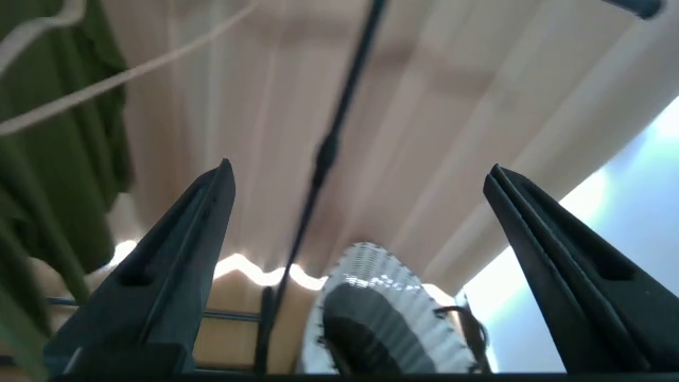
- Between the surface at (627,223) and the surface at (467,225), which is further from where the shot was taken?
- The surface at (467,225).
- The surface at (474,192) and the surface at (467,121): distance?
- 24.8 cm.
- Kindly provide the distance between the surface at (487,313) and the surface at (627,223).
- 54.4 cm.
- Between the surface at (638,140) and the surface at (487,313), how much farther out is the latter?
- 40.7 cm.
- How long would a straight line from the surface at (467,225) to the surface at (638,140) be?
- 47.7 cm.
